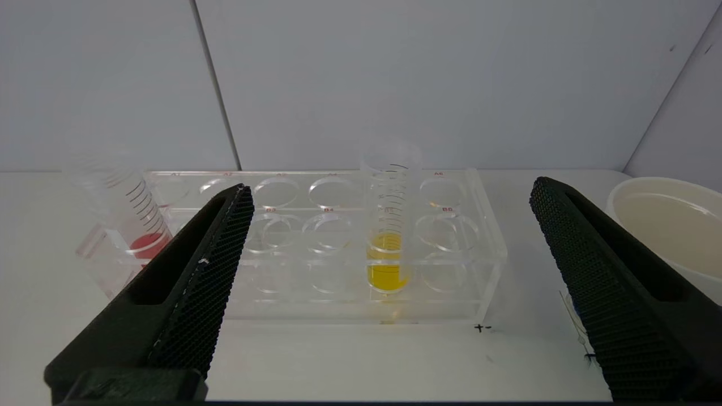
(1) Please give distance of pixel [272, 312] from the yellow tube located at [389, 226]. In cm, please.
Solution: 10
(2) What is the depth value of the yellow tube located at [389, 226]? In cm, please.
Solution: 23
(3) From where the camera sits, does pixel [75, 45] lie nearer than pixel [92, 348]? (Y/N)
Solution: N
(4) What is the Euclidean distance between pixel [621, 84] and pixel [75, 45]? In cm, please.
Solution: 46
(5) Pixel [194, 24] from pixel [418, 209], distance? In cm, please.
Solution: 23
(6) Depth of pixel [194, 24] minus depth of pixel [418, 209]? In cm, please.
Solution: 5
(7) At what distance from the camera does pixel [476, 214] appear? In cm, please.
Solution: 23
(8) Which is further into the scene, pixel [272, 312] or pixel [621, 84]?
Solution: pixel [621, 84]
